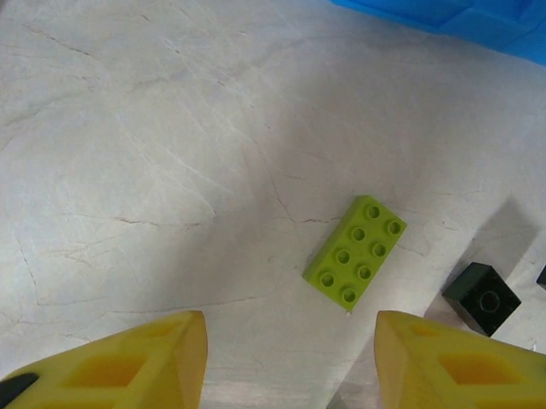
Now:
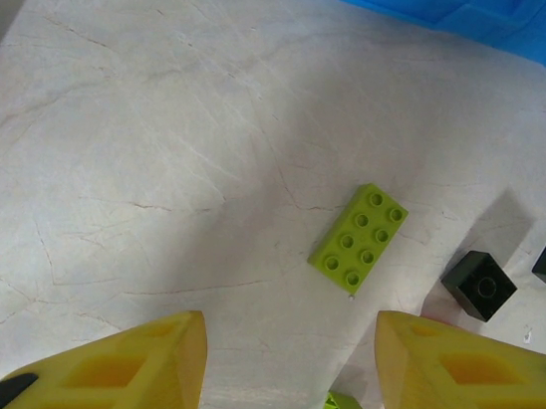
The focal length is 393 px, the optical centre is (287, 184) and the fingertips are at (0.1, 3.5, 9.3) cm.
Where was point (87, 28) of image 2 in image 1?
[68, 36]
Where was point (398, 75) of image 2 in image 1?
[396, 79]
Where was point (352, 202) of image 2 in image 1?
[348, 214]
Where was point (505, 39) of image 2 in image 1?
[511, 43]
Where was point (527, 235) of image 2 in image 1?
[532, 244]
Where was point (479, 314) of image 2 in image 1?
[481, 330]
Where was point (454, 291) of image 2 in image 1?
[455, 304]
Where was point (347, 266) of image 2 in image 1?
[343, 282]
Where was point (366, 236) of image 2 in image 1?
[362, 250]
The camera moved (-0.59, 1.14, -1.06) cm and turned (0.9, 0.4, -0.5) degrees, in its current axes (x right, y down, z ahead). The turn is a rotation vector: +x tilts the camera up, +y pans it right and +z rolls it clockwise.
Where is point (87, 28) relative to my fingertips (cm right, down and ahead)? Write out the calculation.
Same point in image 1: (68, 36)
Lens distortion: small
With the camera's turn undone = (68, 36) rotated by (-0.9, -0.4, 0.5) degrees = (67, 41)
Parallax in x = 67 − 87 = -20 px
Pixels from centre = 67 − 287 = -220 px
Depth = (focal length × move right − pixels from centre × move ahead) ÷ parallax = (393 × (-0.59) − (-220) × (-1.06)) ÷ (-20) = (-231.87 − 233.2) ÷ (-20) = -465.07 ÷ (-20) = 23.3 cm
Right of the camera ≈ -12.1 cm
Down from the camera ≈ -9.4 cm
From the fingertips = (right, down, depth) − fingertips = (-12.1, -9.4, 23.3) − (0.1, 3.5, 9.3) = (-12.2, -12.9, 14.0) cm
Would closing now pinch that exact spot? no
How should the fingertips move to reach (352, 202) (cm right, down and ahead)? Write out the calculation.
Same point in image 1: (348, 214)
Lens distortion: small
With the camera's turn undone = (348, 214) rotated by (-0.9, -0.4, 0.5) degrees = (345, 221)
Parallax in y = 221 − 202 = 19 px
Pixels from centre = 221 − 184 = 37 px
Depth = (focal length × move down − pixels from centre × move ahead) ÷ parallax = (393 × 1.14 − 37 × (-1.06)) ÷ 19 = (448.02 − (-39.22)) ÷ 19 = 487.24 ÷ 19 = 25.6 cm
Right of the camera = (x − centre x) × depth ÷ focal length = (352 − 287) × 25.6 ÷ 393 = 4.2 cm
Down from the camera = (y − centre y) × depth ÷ focal length = (202 − 184) × 25.6 ÷ 393 = 1.2 cm
From the fingertips = (right, down, depth) − fingertips = (4.2, 1.2, 25.6) − (0.1, 3.5, 9.3) = (4.1, -2.3, 16.3) cm
Would closing now pinch that exact spot? no
